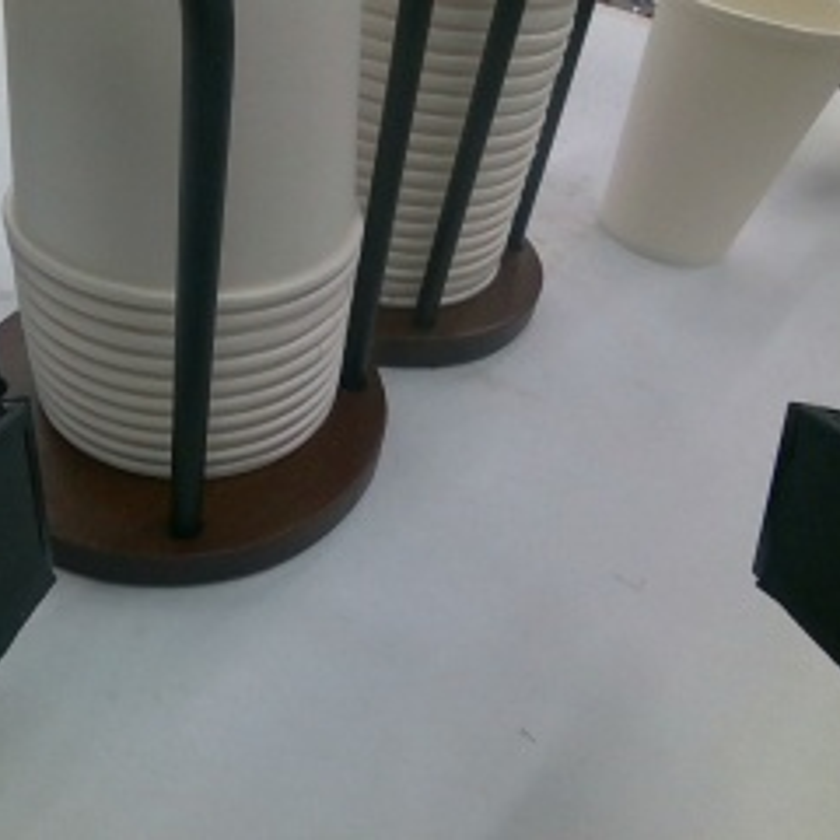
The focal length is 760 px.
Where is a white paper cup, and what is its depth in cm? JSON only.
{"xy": [747, 61], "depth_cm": 24.4}
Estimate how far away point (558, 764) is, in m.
0.14
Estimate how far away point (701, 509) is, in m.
0.20
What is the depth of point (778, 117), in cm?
25.5
